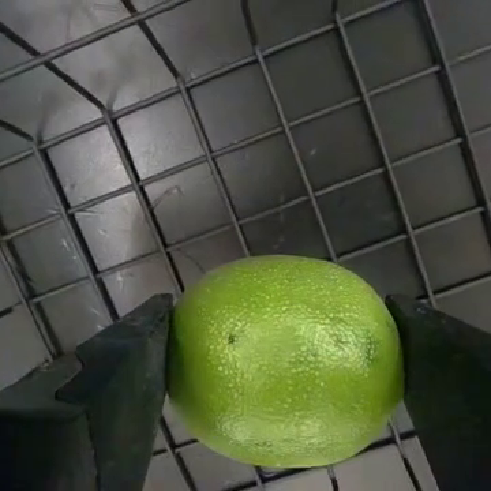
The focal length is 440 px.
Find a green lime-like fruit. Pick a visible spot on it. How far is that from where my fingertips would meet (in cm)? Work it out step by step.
Where the fingertips would meet: pixel (292, 321), depth ≈ 10.9 cm
Green lime-like fruit: pixel (285, 359), depth ≈ 8.2 cm
Forward = object depth − fingertip depth = 8.2 − 10.9 = -2.7 cm
Right of the fingertips ≈ -0.4 cm
Down from the fingertips ≈ 0.3 cm
Distance = √(forward² + right² + down²) = √((-2.7)² + (-0.4)² + 0.3²) = 2.7 cm
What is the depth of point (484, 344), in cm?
7.6
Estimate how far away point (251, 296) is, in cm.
8.9
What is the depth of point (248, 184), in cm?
16.0
